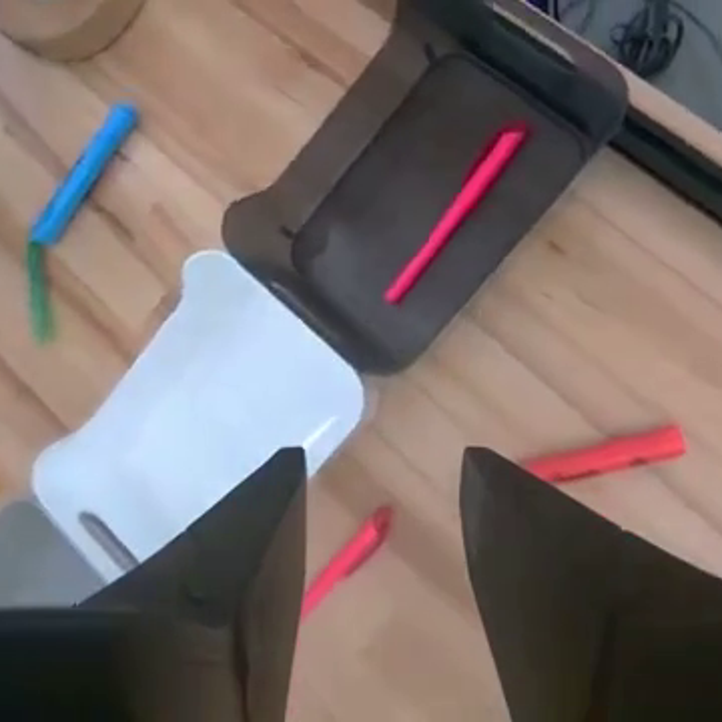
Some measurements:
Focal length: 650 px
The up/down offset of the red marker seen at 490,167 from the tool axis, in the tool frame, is 3 cm up.
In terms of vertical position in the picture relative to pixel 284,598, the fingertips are further up.
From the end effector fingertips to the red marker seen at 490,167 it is 33 cm.
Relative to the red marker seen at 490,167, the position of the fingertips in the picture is lower.
